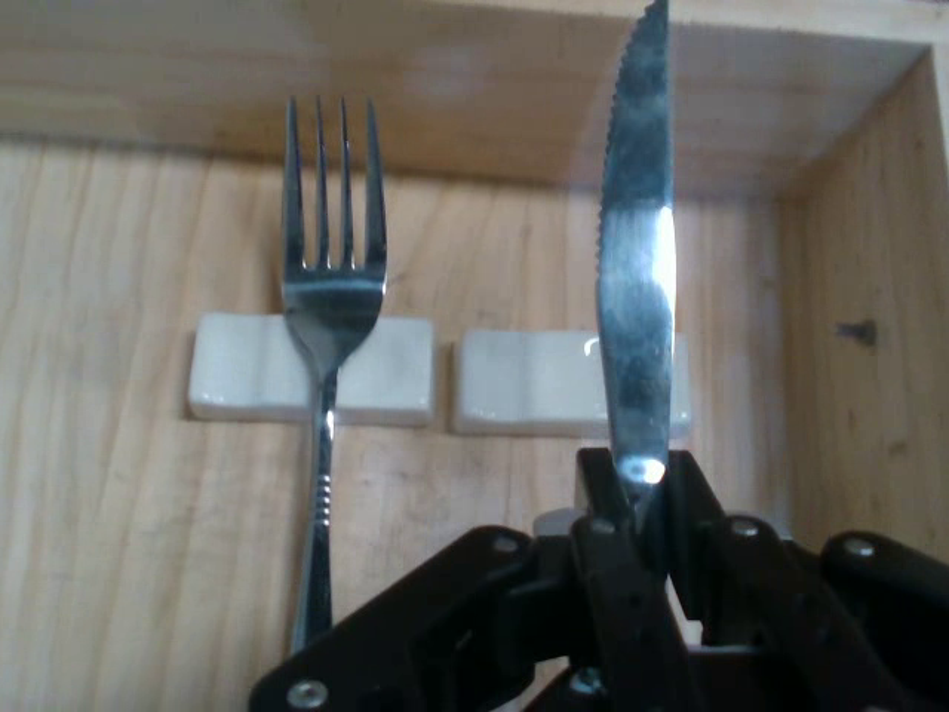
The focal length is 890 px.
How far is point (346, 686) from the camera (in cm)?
10.3
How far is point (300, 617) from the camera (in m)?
0.256
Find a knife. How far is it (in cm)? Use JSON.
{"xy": [639, 281], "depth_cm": 17.2}
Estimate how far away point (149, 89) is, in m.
0.291
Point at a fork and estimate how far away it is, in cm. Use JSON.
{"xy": [331, 281], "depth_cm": 27.8}
